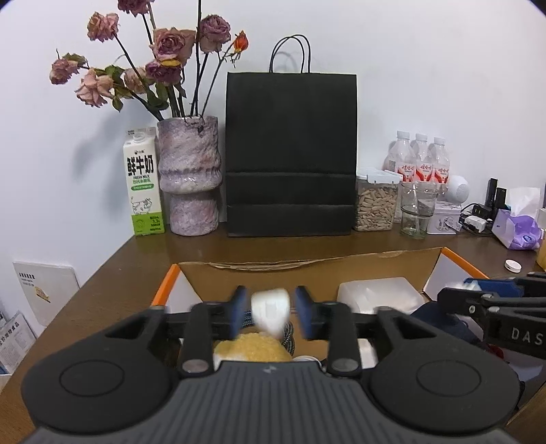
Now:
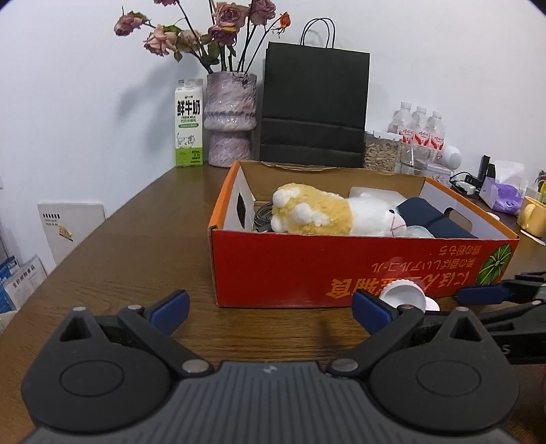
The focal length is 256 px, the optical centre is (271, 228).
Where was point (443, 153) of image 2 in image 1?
[448, 186]
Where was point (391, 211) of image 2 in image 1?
hidden
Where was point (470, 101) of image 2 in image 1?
[473, 118]
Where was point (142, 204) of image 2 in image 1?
[81, 307]
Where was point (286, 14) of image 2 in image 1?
[242, 33]
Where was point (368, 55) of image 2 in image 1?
[354, 77]
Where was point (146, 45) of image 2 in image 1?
[78, 96]
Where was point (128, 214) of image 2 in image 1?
[65, 325]
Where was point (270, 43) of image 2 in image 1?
[230, 75]
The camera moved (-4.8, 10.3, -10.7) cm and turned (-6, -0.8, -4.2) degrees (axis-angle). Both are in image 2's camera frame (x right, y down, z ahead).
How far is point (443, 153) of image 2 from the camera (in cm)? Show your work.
In image 1: (448, 186)
Lens distortion: too large to triangulate
Depth by eye ≈ 64.9 cm
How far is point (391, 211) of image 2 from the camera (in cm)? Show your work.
In image 1: hidden, so can't triangulate
Depth by eye ≈ 23.3 cm
